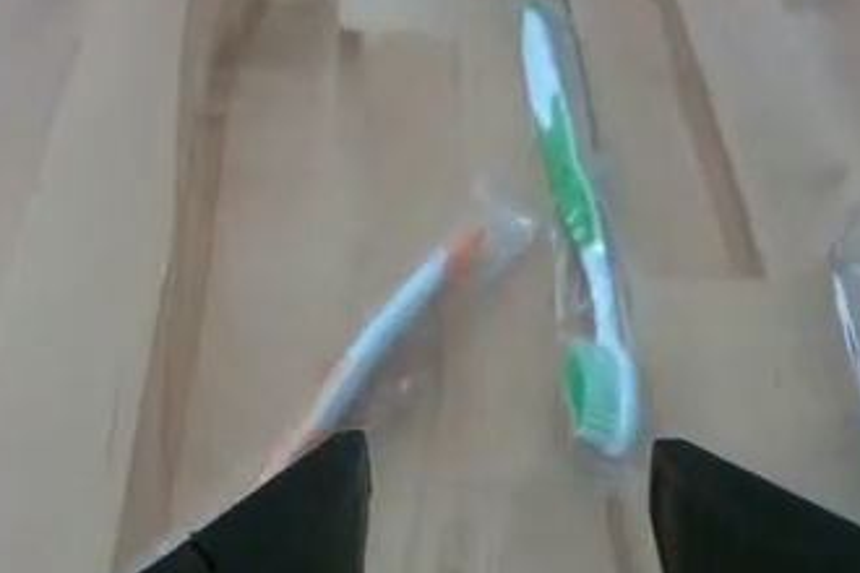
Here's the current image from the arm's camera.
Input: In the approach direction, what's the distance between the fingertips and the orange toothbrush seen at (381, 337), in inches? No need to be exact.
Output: 5 in.
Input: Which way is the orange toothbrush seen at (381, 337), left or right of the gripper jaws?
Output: Left.
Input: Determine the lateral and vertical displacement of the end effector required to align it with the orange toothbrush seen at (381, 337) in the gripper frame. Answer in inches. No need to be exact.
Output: Left by 1 in, then down by 1 in.
